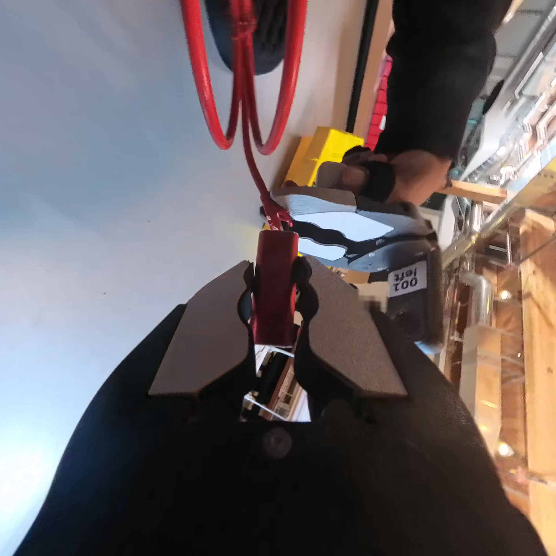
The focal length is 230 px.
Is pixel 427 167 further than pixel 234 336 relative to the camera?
Yes

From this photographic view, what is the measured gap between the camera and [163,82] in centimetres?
15.4

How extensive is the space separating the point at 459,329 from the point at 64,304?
16.009 ft

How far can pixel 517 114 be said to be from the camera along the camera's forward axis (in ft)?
14.193

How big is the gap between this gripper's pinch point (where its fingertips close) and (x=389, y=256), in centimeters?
12.0

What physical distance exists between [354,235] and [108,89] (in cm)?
17.6

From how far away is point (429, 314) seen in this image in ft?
0.605

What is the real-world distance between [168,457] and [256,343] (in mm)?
74

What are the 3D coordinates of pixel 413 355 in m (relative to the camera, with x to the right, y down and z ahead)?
(0.042, 0.024, 0.073)

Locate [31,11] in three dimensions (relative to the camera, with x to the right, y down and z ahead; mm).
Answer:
(-101, -109, 95)

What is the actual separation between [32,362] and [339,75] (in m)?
0.639

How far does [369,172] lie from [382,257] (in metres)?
0.077

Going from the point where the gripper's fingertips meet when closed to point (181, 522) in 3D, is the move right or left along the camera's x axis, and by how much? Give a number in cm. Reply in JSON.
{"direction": "left", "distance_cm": 1.6}

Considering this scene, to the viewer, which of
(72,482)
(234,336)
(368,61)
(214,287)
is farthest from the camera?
(368,61)

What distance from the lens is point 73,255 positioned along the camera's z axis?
13.9 centimetres

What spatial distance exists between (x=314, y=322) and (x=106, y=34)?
177 mm

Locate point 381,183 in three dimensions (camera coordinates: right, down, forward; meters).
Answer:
(0.074, -0.068, 0.167)

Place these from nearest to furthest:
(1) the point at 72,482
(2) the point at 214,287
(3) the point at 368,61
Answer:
(1) the point at 72,482
(2) the point at 214,287
(3) the point at 368,61

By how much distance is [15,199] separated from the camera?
0.358 ft

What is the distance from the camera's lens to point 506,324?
3.788m

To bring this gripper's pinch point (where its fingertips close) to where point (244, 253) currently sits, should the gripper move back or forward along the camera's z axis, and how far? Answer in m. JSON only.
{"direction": "forward", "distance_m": 0.211}

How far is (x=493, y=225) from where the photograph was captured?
12.368 feet

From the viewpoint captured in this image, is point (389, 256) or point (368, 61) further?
point (368, 61)

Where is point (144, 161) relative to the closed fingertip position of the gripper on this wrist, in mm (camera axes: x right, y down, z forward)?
(-91, -72, 16)

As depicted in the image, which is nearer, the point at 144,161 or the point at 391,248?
the point at 144,161

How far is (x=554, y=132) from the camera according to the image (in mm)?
3420

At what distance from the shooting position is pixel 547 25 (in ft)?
13.004
